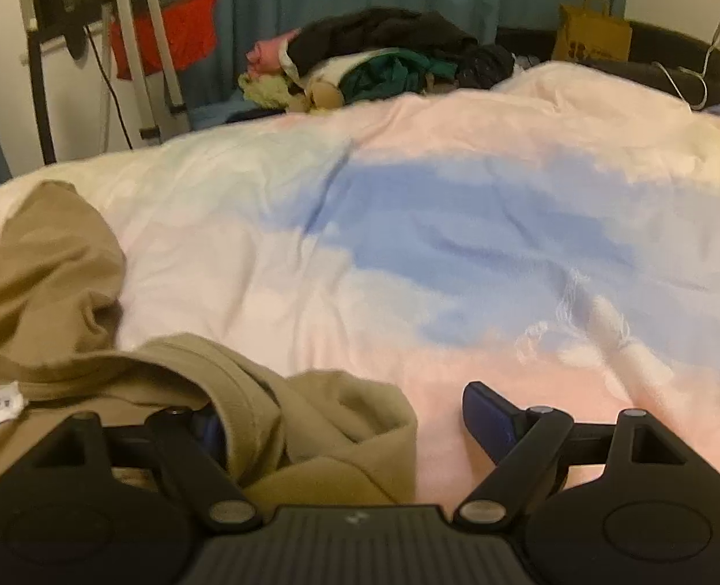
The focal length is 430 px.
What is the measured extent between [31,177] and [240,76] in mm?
905

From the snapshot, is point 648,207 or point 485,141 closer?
point 648,207

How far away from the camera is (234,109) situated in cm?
115.1

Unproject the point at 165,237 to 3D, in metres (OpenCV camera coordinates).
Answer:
(-0.157, -0.044, 0.319)

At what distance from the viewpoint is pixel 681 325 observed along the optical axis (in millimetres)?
217

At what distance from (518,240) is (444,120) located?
0.675ft

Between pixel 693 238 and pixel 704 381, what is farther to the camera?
pixel 693 238

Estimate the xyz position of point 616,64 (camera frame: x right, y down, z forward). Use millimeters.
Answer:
(631, -560, 804)

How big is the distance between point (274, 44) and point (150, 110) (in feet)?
1.40

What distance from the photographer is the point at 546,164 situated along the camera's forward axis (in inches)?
14.41

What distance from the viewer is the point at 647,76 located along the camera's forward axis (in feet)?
2.59

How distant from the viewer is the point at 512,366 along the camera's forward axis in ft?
0.71

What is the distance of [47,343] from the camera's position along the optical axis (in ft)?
0.58

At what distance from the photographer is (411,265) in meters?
0.28

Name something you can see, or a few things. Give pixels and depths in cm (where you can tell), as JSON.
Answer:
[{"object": "tan garment", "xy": [22, 287], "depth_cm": 21.8}, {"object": "brown paper bag", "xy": [590, 36], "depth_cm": 109.5}, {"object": "tripod", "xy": [144, 45]}]

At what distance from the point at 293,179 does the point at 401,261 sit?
139mm

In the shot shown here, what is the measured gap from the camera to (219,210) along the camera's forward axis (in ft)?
1.11

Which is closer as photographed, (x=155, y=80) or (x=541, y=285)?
(x=541, y=285)
